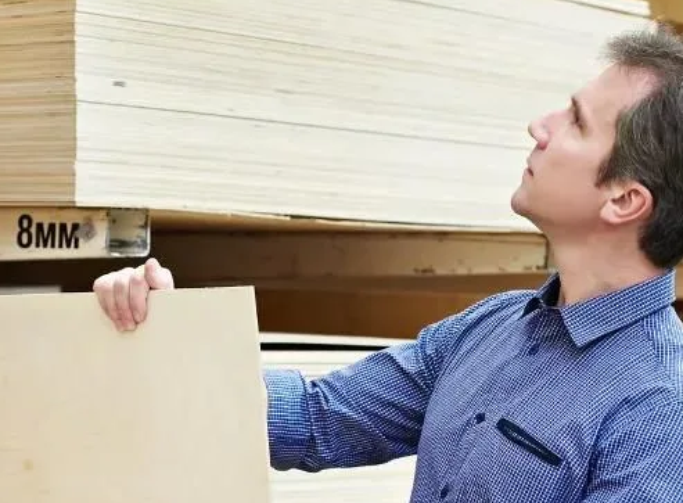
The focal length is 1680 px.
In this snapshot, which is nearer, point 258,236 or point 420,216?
point 420,216

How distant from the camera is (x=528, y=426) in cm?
244

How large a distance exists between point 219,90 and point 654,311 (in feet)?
3.34

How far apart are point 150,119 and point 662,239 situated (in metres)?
0.99

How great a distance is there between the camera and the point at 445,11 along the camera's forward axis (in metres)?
3.56

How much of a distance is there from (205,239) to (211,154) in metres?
1.23

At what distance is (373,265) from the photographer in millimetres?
4130

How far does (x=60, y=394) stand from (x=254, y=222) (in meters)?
0.83

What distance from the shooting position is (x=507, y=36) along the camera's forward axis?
3.71m

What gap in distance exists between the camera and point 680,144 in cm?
246

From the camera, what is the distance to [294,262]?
4.20 m

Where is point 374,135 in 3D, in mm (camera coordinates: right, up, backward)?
(67, 236, -3417)

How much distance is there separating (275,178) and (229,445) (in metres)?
0.87

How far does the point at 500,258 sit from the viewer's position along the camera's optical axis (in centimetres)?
405

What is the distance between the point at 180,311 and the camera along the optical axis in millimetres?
2503

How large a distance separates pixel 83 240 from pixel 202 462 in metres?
0.66

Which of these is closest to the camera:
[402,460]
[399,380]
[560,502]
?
[560,502]

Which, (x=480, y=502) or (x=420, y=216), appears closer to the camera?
(x=480, y=502)

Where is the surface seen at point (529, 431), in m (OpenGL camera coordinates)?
(0.27, -0.26, -2.43)

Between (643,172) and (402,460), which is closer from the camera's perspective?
(643,172)

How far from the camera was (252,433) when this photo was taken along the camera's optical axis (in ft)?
8.09

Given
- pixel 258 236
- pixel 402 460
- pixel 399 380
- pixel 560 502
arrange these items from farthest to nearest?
pixel 258 236 > pixel 402 460 > pixel 399 380 > pixel 560 502

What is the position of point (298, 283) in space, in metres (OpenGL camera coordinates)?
(-0.11, -0.08, -4.38)
